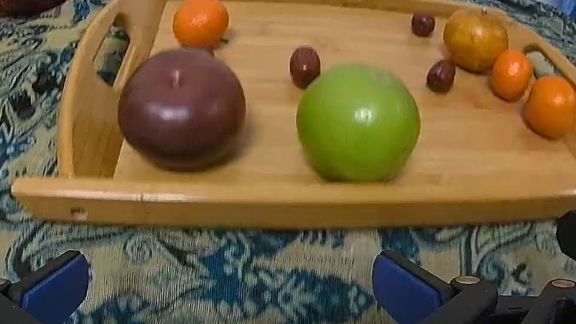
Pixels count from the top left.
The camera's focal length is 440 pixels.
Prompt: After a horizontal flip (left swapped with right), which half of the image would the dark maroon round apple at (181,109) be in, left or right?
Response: Right.

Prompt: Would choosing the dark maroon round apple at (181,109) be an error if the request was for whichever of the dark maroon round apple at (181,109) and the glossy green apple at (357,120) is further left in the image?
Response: No.

